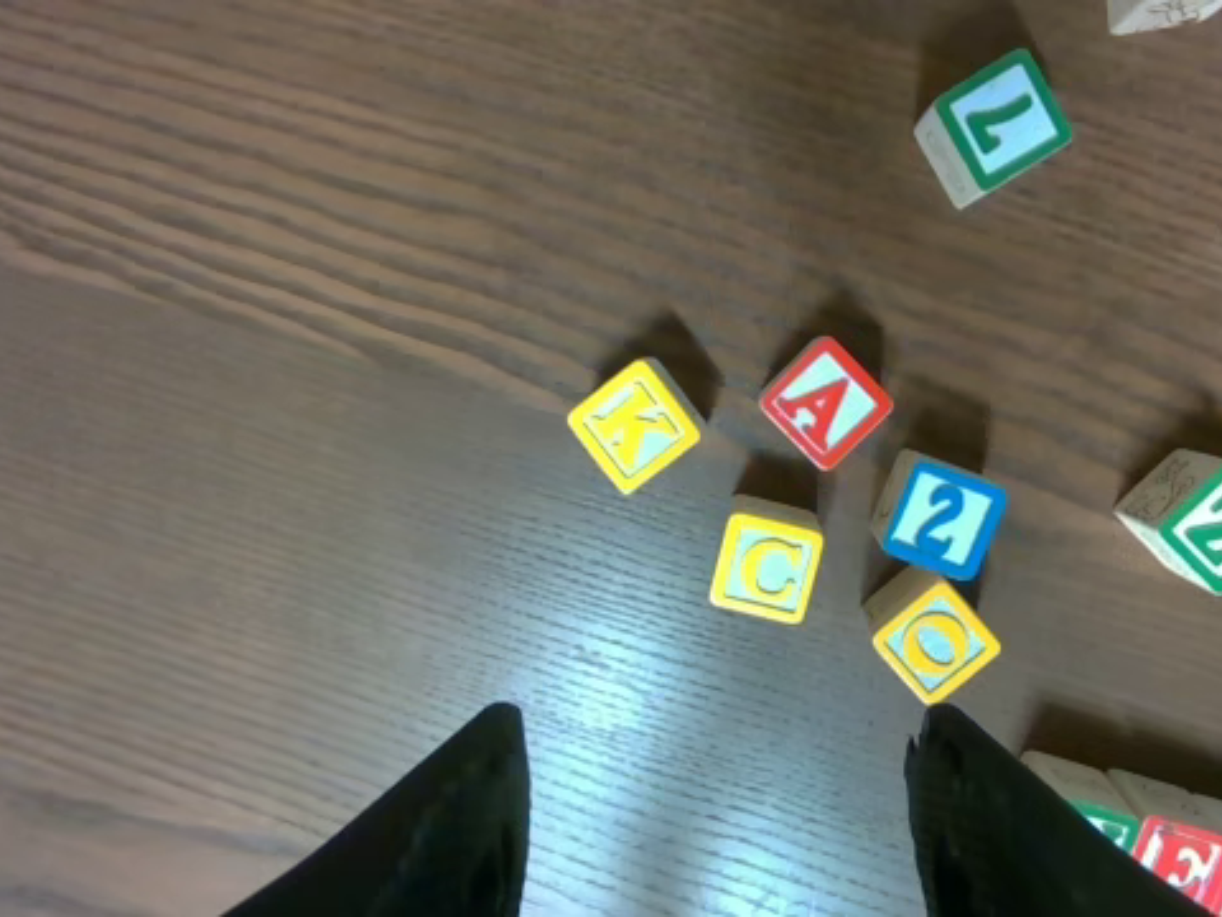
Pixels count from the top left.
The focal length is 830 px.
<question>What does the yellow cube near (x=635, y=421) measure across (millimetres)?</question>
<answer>34 millimetres</answer>
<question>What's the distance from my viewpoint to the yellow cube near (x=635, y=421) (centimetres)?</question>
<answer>24.7 centimetres</answer>
